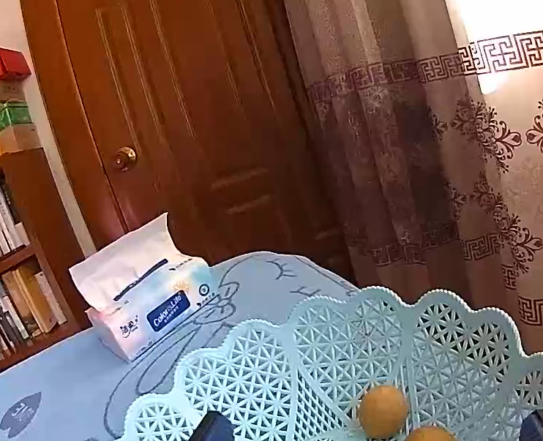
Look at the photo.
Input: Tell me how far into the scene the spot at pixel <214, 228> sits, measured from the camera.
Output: The estimated depth of the spot at pixel <214, 228> from the camera is 1.40 m.
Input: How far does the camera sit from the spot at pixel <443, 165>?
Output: Relative to the camera, the spot at pixel <443, 165> sits at a depth of 0.89 m.
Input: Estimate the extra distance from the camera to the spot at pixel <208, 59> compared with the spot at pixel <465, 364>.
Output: Subtracting the depth of the spot at pixel <465, 364> from that of the spot at pixel <208, 59> gives 1.11 m.
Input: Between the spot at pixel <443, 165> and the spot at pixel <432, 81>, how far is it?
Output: Going straight from the spot at pixel <432, 81> to the spot at pixel <443, 165> covers 0.18 m.
